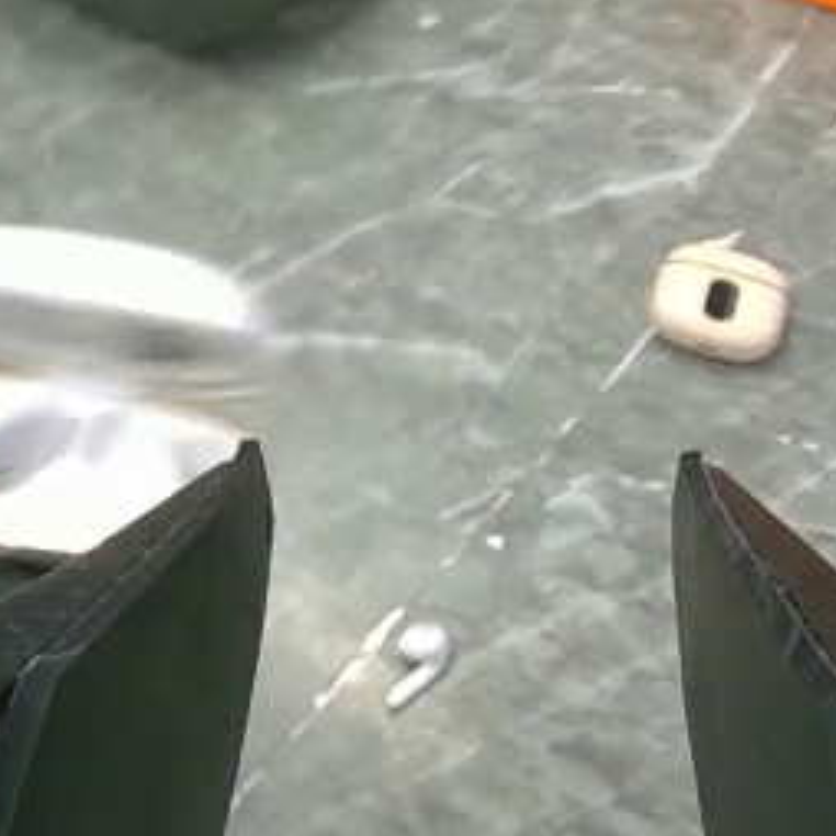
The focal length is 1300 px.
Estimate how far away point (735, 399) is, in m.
0.517
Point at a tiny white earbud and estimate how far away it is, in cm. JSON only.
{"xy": [426, 643], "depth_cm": 45.7}
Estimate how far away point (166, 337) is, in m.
0.177
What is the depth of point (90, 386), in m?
0.181
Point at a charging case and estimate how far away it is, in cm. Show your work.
Pixel: (103, 353)
Edges: (14, 546), (85, 235)
Size in pixels = sqrt((85 - 14)**2 + (546 - 235)**2) = 319 px
Real size ~ 4.3 cm
Distance = focal length * real size / size in pixels = 1300 * 4.3 / 319 = 17.5 cm
